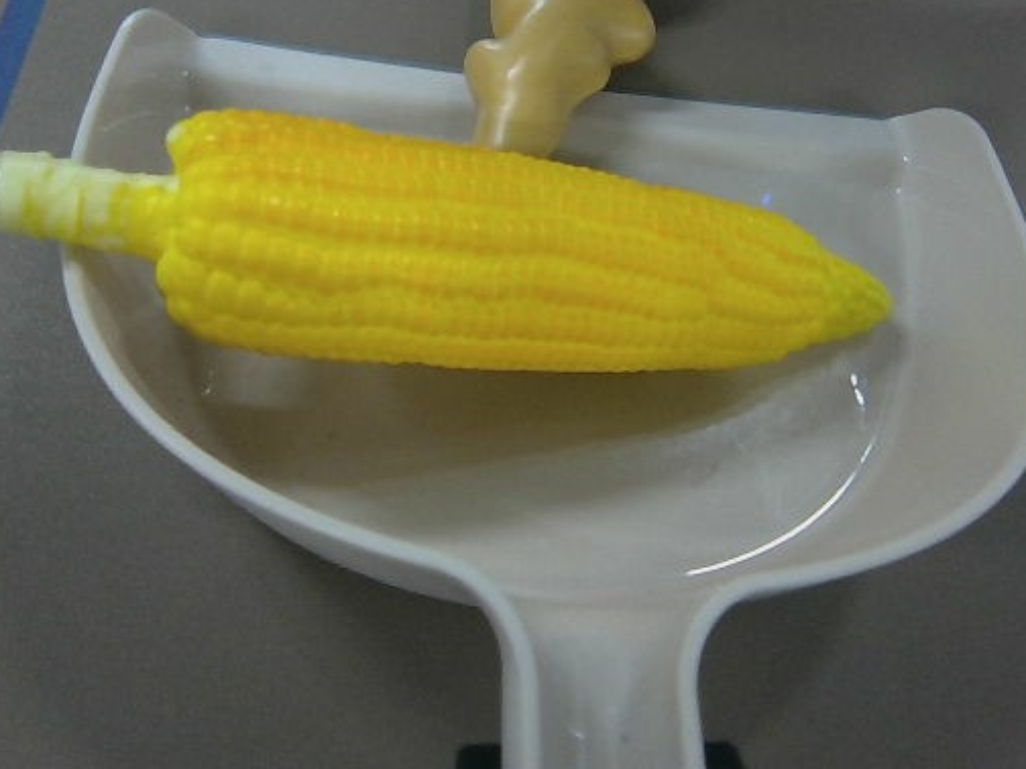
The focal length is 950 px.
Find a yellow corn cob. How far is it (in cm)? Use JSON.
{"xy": [316, 239], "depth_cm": 18.0}
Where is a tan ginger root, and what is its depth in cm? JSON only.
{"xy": [571, 21], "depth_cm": 26.5}
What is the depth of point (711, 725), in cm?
21.2
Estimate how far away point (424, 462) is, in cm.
22.9
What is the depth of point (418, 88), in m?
0.275
